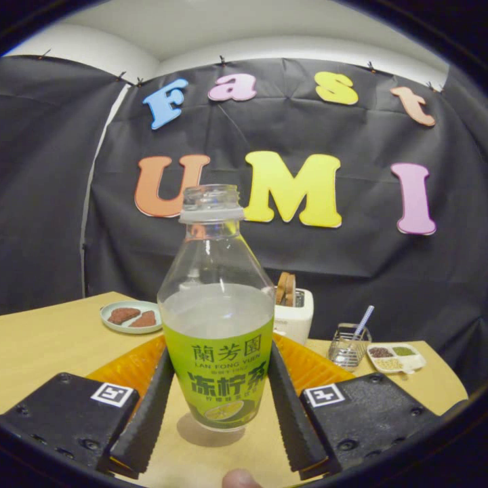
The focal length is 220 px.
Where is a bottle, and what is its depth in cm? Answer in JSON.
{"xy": [215, 295], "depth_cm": 9.6}
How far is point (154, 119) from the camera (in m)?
0.83
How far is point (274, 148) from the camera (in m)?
0.67
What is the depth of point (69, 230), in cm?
85.7
